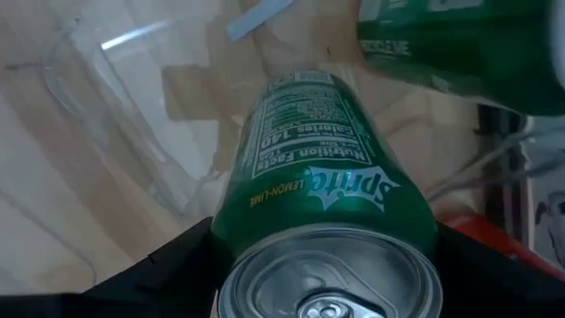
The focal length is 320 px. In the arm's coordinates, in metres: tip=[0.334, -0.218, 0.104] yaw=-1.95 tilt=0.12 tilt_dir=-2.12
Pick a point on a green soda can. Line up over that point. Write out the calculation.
Green soda can: pixel (326, 194)
Going straight down, the gripper lands at: (311, 230)
Gap right in the picture: about -0.004 m
Gap up in the picture: about 0.029 m
Picture right, in the arm's axes = (cos(yaw), sin(yaw)) = (cos(-1.95), sin(-1.95)) = (-0.370, -0.929)
Picture up, in the arm's axes = (-sin(yaw), cos(yaw)) = (0.929, -0.370)
Move = gap right * picture right + gap up * picture up = -0.004 * (-0.370, -0.929) + 0.029 * (0.929, -0.370) = (0.028, -0.007) m
Goal = tip + move = (0.334, -0.218) + (0.028, -0.007) = (0.362, -0.225) m
Length of the move = sqrt(0.028^2 + (-0.007)^2) = 0.029 m
Lined up to begin with (within 0.02 m)? 0.029 >= 0.02, so no
